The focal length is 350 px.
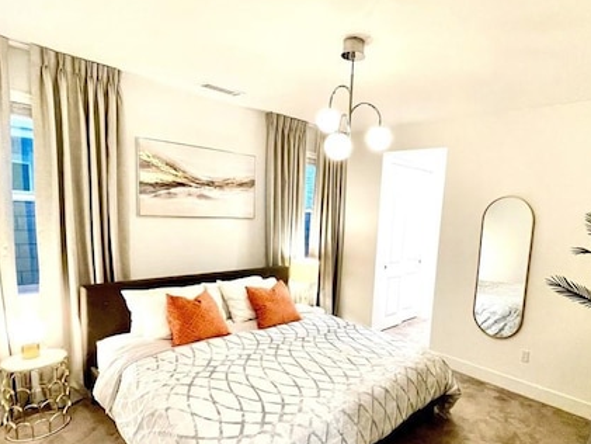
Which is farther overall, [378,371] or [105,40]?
[105,40]

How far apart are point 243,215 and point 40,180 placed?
163 centimetres

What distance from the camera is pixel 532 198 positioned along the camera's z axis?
9.10 feet

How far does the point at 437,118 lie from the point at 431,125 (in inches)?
4.1

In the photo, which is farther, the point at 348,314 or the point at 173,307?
the point at 348,314

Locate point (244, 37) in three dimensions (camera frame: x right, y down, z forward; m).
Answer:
(-0.26, -1.05, 2.23)

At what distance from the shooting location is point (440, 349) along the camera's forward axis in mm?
3389

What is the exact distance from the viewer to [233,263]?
385 centimetres

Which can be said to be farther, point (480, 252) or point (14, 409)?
point (480, 252)

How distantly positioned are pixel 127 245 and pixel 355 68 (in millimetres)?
2271

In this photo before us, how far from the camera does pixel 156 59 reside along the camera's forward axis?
2.76 m

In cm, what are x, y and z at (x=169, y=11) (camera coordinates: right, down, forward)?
(-61, -106, 205)

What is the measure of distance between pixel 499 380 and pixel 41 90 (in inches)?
168

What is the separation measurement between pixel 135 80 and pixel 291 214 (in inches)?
72.9

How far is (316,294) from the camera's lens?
415 cm

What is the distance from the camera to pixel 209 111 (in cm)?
364

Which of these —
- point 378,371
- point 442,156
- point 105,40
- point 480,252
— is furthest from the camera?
point 442,156

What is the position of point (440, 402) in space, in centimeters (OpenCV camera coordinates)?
(111, 138, 242)

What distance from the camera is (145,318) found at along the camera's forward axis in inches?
109

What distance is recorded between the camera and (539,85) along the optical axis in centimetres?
235

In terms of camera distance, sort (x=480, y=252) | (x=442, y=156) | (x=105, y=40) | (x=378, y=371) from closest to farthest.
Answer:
(x=378, y=371), (x=105, y=40), (x=480, y=252), (x=442, y=156)

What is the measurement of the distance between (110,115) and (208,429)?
8.07 feet

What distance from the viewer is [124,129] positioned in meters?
3.19
